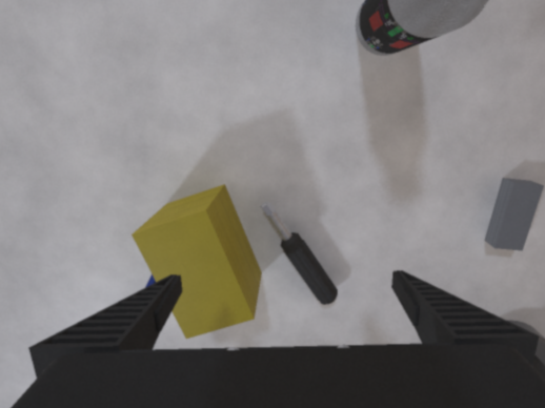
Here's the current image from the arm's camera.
- What's the camera's distance to the block near (513, 213)? Report lengths in millimetres. Just the number.
= 272
- How far is the block near (203, 260) from where the fingertips are? Report lengths in millimetres. Just the number.
= 95
- What's the horizontal offset of the block near (513, 213) from the tool tip in this view? Report lengths in millimetres. Just the number. Use signs: + is right.
= 197
- Please say distance from gripper finger tip until the surface at (522, 4). Report lengths in millimetres. Just the number.
= 272
